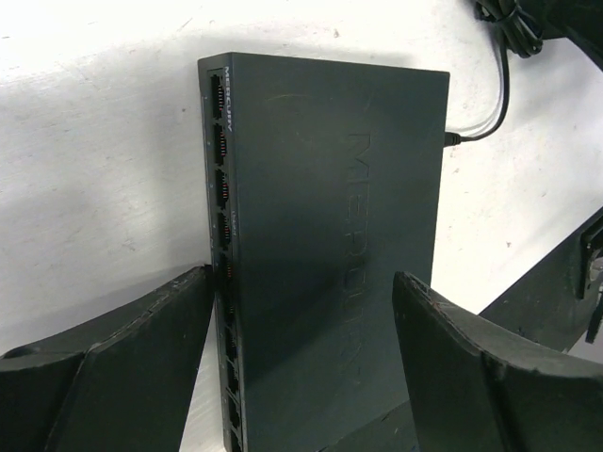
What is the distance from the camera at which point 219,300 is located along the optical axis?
0.15 metres

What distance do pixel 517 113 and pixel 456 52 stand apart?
0.07 meters

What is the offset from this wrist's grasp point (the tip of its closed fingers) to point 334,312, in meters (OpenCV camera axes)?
(0.013, 0.014, 0.008)

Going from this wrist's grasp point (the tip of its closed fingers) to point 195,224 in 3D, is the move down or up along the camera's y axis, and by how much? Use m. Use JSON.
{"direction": "up", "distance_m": 0.019}

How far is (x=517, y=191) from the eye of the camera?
27.0cm

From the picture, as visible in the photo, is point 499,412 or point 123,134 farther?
point 123,134

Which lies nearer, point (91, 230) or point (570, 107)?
point (91, 230)

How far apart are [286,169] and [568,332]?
389 mm

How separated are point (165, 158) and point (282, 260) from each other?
0.05 metres

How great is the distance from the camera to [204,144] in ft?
0.46

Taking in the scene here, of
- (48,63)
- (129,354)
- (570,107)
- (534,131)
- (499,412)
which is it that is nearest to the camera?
(499,412)

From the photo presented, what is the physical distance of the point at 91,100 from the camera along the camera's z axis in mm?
120

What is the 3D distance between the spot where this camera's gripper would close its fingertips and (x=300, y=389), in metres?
0.04

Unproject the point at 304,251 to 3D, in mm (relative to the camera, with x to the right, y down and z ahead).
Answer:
(1, 9, 143)

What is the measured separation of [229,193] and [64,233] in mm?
50

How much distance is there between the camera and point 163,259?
143 mm

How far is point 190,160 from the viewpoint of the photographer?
0.14 metres

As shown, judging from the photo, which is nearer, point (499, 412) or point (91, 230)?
point (499, 412)

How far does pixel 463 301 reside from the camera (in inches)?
10.36

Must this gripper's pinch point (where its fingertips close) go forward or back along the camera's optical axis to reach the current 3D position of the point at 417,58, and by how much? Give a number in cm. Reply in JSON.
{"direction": "forward", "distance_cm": 4.0}

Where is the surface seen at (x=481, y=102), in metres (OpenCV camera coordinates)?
(0.101, -0.069, 0.224)

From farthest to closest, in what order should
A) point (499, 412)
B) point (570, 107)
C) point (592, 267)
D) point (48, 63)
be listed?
point (592, 267) > point (570, 107) > point (48, 63) > point (499, 412)

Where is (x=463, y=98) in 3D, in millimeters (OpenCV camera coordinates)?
(86, -68, 214)

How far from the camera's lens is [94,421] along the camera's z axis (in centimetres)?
7.4

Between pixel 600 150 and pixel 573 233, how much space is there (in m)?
0.07

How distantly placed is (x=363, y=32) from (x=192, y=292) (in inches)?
4.87

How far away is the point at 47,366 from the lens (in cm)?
6.2
